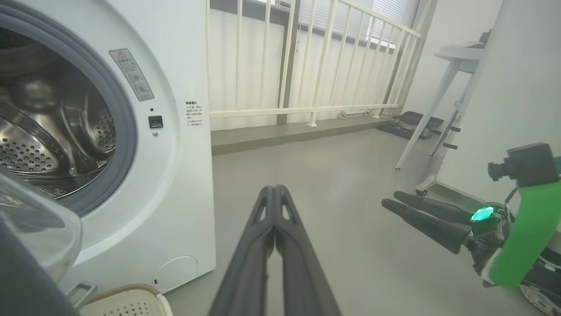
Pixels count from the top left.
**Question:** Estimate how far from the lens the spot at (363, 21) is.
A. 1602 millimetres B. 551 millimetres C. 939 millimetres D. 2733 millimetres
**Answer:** A

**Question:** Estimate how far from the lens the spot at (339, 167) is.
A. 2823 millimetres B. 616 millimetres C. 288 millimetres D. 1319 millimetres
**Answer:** D

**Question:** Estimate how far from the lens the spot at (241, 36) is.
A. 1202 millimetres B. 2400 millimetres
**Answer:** A

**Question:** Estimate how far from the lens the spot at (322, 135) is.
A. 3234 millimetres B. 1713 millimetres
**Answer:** B

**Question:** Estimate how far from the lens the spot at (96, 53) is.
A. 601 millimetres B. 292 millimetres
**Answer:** B

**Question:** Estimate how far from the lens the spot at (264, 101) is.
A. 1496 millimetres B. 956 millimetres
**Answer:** A

